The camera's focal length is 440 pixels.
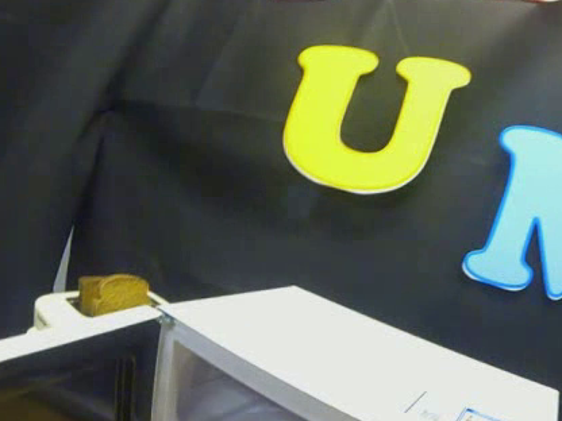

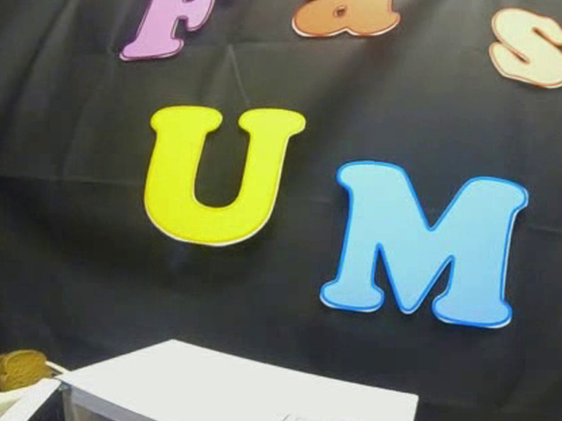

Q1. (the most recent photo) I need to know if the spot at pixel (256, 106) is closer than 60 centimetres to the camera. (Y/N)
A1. N.

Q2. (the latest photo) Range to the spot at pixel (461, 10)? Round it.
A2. 82 centimetres.

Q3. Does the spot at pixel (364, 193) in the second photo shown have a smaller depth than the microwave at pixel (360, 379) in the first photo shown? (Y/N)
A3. N.

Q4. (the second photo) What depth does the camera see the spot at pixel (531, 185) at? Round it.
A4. 69 centimetres.

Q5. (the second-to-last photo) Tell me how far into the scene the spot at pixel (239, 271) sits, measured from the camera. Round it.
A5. 86 centimetres.

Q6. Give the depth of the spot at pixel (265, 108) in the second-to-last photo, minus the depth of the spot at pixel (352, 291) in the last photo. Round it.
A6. 14 centimetres.

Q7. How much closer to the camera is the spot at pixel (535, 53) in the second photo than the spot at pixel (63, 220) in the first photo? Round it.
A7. 17 centimetres.

